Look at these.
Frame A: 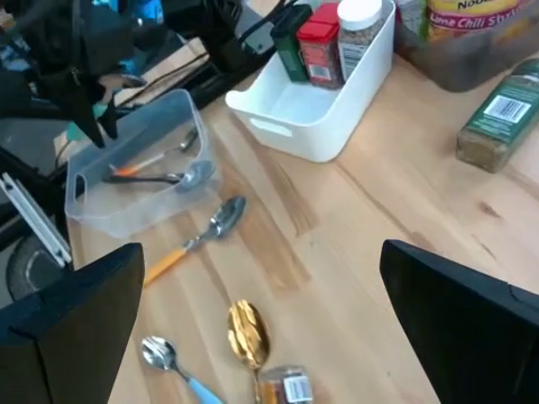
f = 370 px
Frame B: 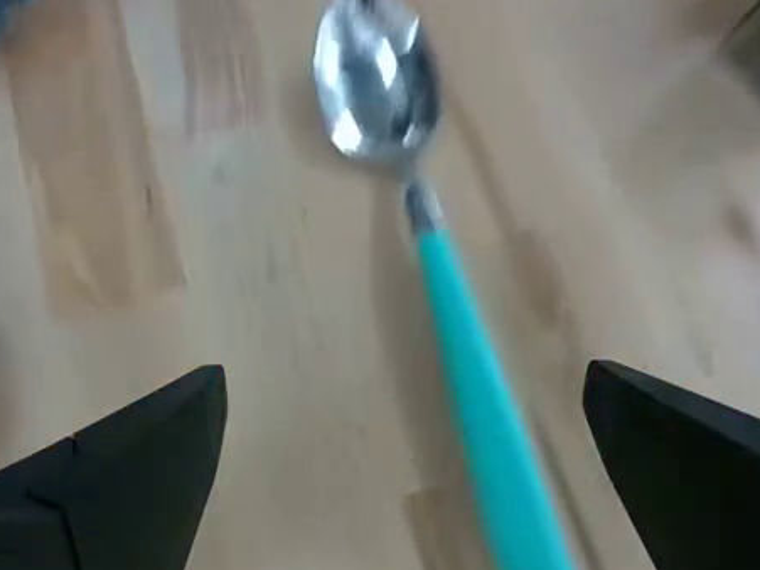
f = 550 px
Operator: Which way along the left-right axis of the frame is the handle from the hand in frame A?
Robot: Left
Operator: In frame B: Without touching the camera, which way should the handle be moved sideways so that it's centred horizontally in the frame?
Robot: Left
